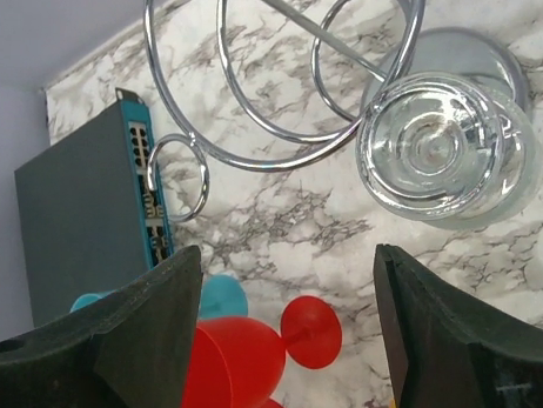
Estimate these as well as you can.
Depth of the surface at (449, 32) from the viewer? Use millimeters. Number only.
376
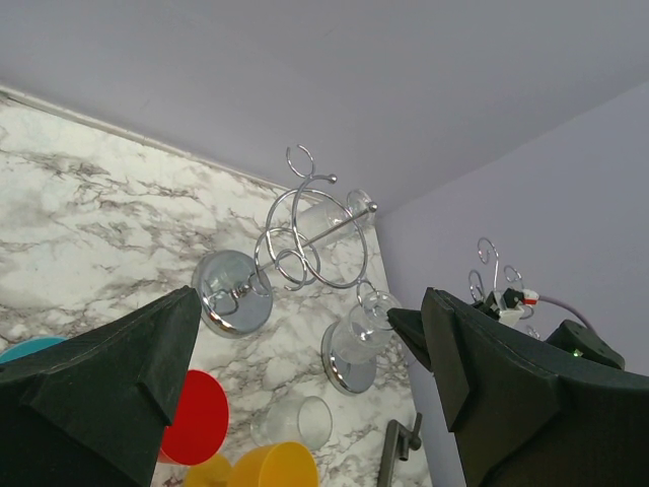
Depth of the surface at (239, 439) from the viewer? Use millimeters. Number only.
579
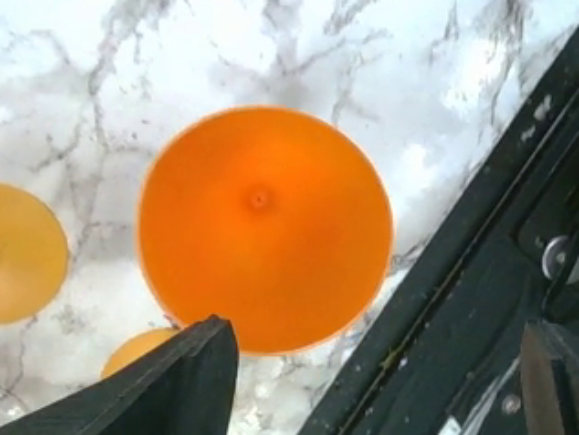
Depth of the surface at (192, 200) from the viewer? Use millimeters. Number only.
266
